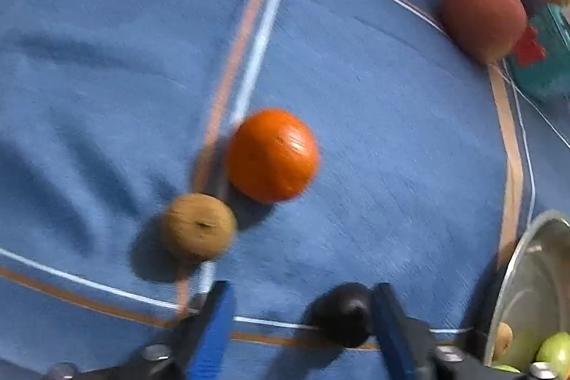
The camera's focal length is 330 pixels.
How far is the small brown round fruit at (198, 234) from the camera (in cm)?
11.8
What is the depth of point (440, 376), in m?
0.071
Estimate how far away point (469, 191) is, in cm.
19.7
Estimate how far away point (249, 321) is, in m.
0.129
